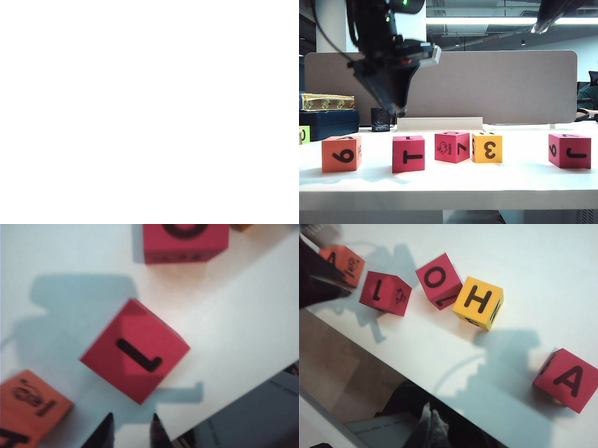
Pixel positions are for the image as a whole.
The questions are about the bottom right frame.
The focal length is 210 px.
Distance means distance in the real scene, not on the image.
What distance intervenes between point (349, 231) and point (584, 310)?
0.42 meters

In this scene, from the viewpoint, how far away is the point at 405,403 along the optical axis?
0.97 metres

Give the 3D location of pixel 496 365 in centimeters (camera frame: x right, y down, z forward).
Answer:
(6.5, 4.3, 30.2)

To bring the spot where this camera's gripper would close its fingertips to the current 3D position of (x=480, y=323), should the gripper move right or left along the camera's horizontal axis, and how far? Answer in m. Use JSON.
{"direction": "right", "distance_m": 0.048}

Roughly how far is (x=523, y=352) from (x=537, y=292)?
0.289ft

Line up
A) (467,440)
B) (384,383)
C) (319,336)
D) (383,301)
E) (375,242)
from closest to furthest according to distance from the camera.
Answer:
(383,301) → (375,242) → (467,440) → (384,383) → (319,336)

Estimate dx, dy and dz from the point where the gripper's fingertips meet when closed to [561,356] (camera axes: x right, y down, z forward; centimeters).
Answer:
(13.2, -1.4, 14.3)

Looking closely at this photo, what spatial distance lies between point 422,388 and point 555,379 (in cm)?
18.6

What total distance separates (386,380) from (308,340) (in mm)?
599

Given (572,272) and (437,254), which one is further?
(437,254)

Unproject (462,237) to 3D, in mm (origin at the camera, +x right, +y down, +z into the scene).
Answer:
(19, -159, 345)

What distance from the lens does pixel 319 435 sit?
363mm

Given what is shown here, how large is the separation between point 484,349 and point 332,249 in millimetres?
292

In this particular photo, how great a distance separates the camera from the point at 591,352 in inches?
10.83

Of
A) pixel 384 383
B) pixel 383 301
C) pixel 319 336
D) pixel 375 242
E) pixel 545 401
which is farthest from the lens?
pixel 319 336

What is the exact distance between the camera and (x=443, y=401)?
0.31 metres

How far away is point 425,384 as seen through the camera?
325 mm

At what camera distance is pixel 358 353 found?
1.22 m

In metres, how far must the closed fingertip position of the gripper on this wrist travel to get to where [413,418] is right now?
0.89

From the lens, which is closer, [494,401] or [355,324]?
[494,401]

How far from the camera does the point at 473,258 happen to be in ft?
1.10

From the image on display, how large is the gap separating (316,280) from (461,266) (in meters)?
0.20

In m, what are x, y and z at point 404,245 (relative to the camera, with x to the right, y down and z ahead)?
(-0.081, -0.156, 0.371)

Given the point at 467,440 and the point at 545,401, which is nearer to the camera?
the point at 545,401

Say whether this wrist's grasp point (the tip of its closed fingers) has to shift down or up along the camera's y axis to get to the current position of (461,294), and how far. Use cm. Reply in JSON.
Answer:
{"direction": "up", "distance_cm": 9.1}

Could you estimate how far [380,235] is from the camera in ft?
1.27

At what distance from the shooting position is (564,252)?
0.30 m
